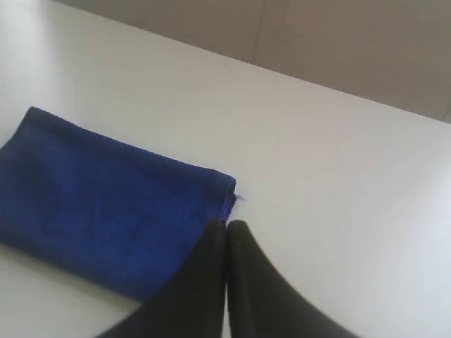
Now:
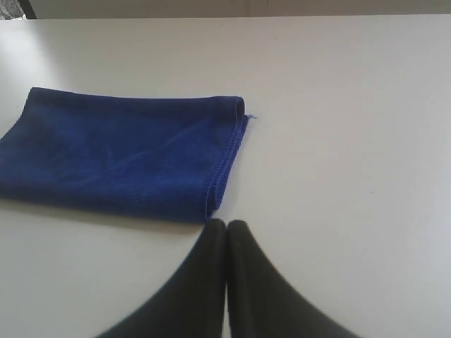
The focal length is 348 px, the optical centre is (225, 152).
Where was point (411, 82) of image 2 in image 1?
[392, 194]
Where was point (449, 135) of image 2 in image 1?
[412, 268]
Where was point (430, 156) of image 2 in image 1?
[391, 289]
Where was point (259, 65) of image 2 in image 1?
[258, 131]
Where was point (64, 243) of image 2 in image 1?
[38, 308]
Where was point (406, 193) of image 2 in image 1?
[362, 326]
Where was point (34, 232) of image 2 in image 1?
[10, 287]
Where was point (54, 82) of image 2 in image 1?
[52, 94]
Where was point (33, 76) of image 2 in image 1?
[31, 80]
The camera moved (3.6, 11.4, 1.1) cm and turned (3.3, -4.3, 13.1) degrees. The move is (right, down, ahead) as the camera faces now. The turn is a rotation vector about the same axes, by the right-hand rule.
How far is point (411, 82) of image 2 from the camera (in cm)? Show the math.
Match in image 1: (392, 194)
Lens distortion: small
Without the rotation = (392, 194) rotated by (-3.3, 4.3, -13.1) degrees = (434, 172)
Parallax in y = 172 − 82 = 90 px
Pixels from centre = 172 − 152 = 20 px
Depth = (focal length × move down − pixels from centre × move ahead) ÷ parallax = (348 × 11.4 − 20 × 1.1) ÷ 90 = (3967.2 − 22) ÷ 90 = 3945.2 ÷ 90 = 43.8 cm
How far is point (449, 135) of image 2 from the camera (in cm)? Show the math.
Match in image 1: (412, 268)
Lens distortion: small
Without the rotation = (412, 268) rotated by (-3.3, 4.3, -13.1) degrees = (477, 245)
Parallax in y = 245 − 135 = 110 px
Pixels from centre = 245 − 152 = 93 px
Depth = (focal length × move down − pixels from centre × move ahead) ÷ parallax = (348 × 11.4 − 93 × 1.1) ÷ 110 = (3967.2 − 102.3) ÷ 110 = 3864.9 ÷ 110 = 35.1 cm
